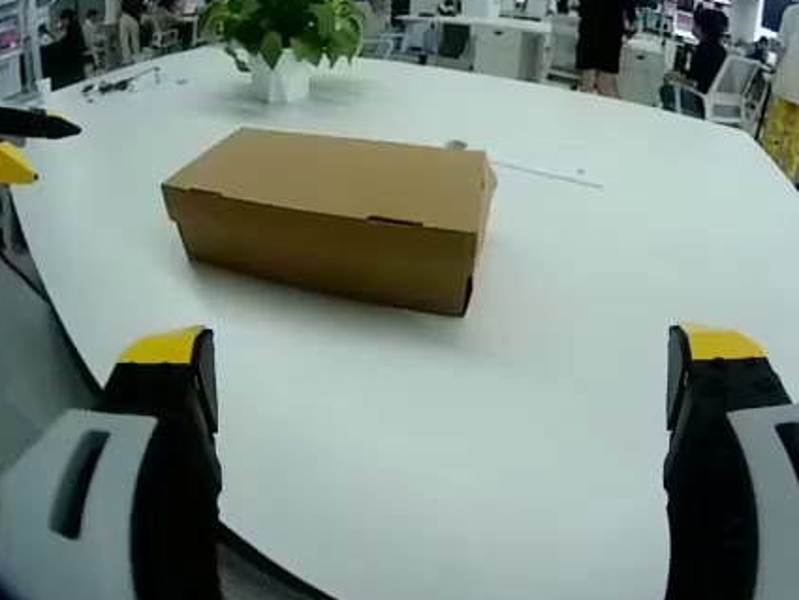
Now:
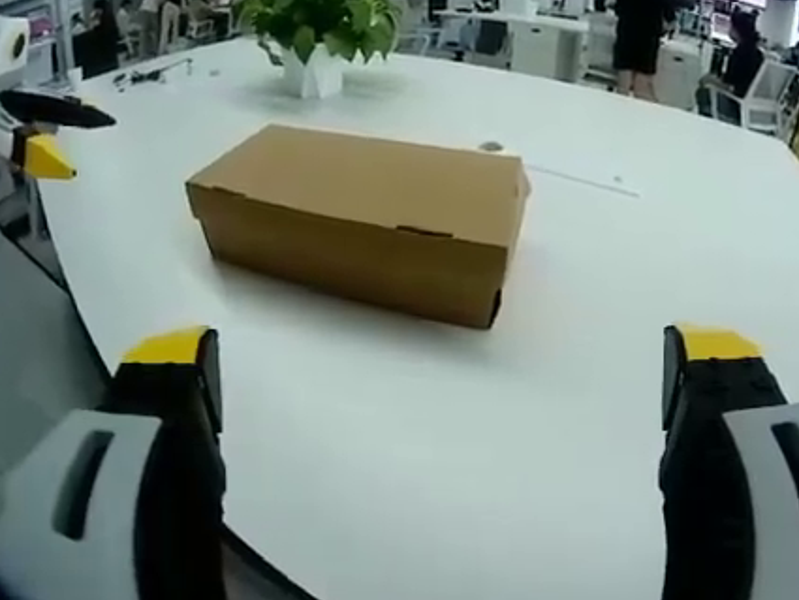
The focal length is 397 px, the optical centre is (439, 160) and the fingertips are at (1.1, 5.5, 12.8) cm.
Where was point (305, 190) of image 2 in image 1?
[279, 188]
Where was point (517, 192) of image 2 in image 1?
[484, 185]
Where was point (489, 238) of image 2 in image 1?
[459, 226]
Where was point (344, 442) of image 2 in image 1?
[330, 433]
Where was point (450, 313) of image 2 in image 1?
[424, 301]
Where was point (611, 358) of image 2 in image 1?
[586, 342]
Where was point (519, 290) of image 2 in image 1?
[491, 279]
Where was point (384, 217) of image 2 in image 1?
[356, 209]
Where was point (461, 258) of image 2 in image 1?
[432, 246]
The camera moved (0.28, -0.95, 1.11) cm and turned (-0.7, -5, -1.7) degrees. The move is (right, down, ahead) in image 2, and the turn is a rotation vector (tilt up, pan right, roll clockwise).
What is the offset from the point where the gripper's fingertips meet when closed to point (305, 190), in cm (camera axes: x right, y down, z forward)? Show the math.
Match in image 1: (279, 188)
Lens distortion: too large to triangulate
Estimated depth: about 32.1 cm
Right of the camera: about -11.4 cm
Down from the camera: about 2.6 cm
From the fingertips = (right, down, depth) - fingertips = (-11.4, 2.6, 32.1) - (1.1, 5.5, 12.8) = (-12.5, -2.9, 19.3) cm
Would closing now pinch that exact spot? no
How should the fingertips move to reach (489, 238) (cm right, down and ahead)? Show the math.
Match in image 1: (459, 226)
Lens distortion: too large to triangulate
Estimated depth: about 27.0 cm
Right of the camera = (x - centre x) * depth / focal length = (489 - 439) * 27.0 / 397 = 3.4 cm
Down from the camera = (y - centre y) * depth / focal length = (238 - 160) * 27.0 / 397 = 5.3 cm
From the fingertips = (right, down, depth) - fingertips = (3.4, 5.3, 27.0) - (1.1, 5.5, 12.8) = (2.3, -0.2, 14.2) cm
Would closing now pinch that exact spot? no
